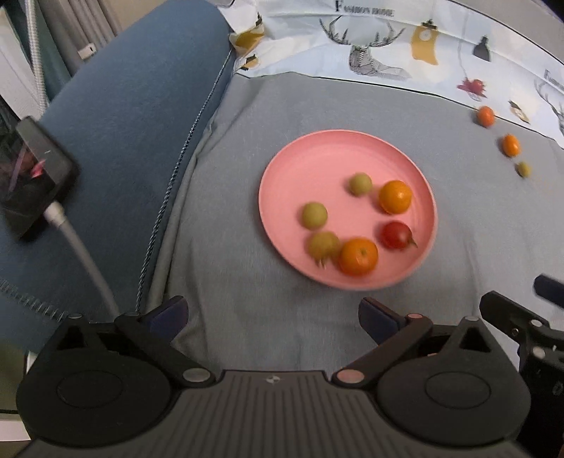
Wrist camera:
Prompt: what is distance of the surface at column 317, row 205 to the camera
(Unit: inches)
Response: It's 10.6in away.

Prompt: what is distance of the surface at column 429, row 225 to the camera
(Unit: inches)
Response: It's 10.0in away.

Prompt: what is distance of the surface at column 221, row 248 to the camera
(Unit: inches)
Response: It's 10.8in away.

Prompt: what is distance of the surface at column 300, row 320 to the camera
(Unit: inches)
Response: It's 9.5in away.

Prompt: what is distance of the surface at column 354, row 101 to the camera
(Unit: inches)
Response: It's 14.6in away.

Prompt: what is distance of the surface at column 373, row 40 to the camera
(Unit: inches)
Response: It's 16.3in away.

